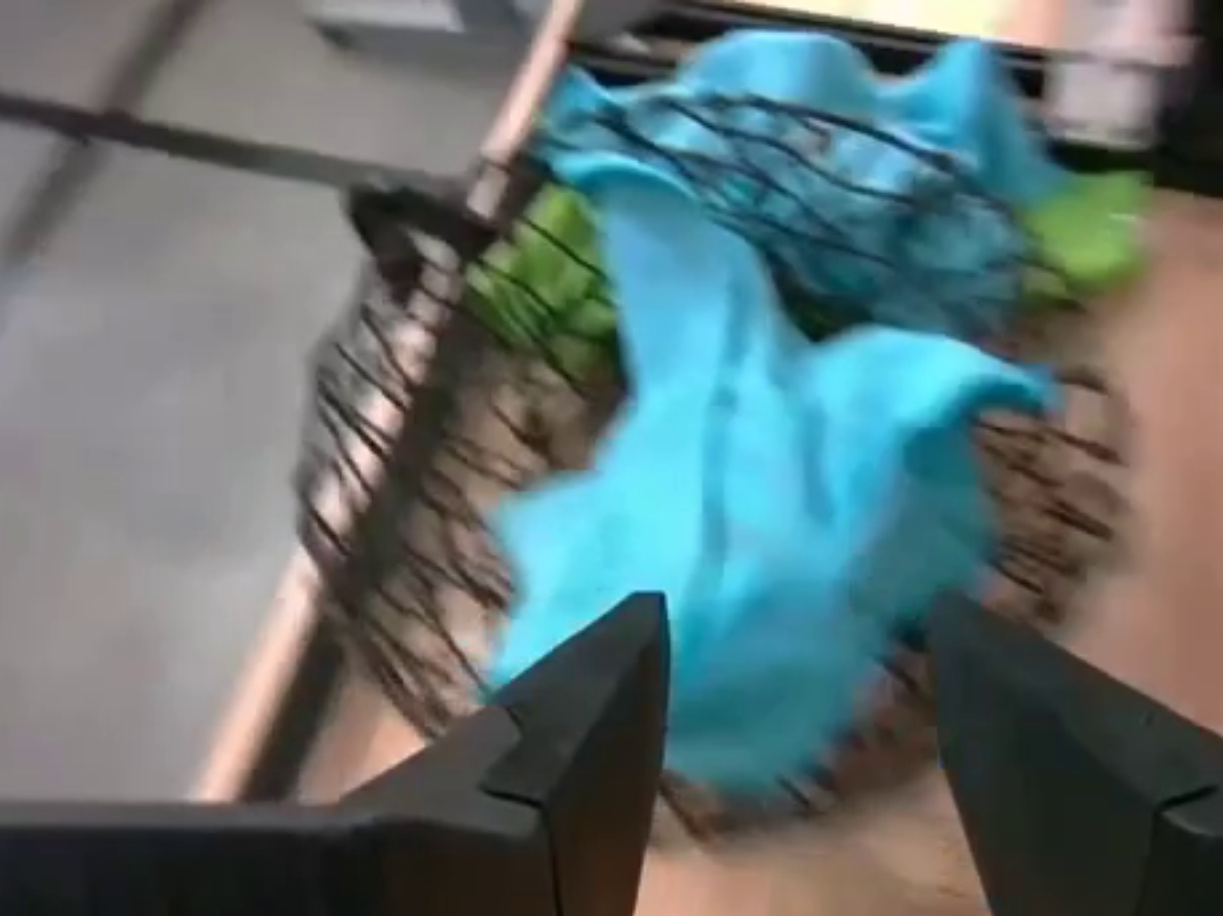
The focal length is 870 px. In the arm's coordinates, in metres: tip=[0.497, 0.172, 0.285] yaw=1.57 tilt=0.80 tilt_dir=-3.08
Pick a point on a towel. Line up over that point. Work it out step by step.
Towel: pixel (791, 762)
Where the gripper would land: (800, 822)
Offset right in the image: about -0.003 m
Offset up in the image: about 0.013 m
Image right, in the arm's axes = (cos(yaw), sin(yaw)) = (cos(1.57), sin(1.57)) = (0.001, 1.000)
Image up, in the arm's axes = (-sin(yaw), cos(yaw)) = (-1.000, 0.001)
Move = offset right * image right + offset up * image up = -0.003 * (0.001, 1.000) + 0.013 * (-1.000, 0.001) = (-0.013, -0.003) m
Target = tip + move = (0.497, 0.172) + (-0.013, -0.003) = (0.484, 0.169) m
Distance to move = sqrt((-0.013)^2 + (-0.003)^2) = 0.013 m
Lined up already (within 0.02 m)? 0.013 < 0.02, so yes
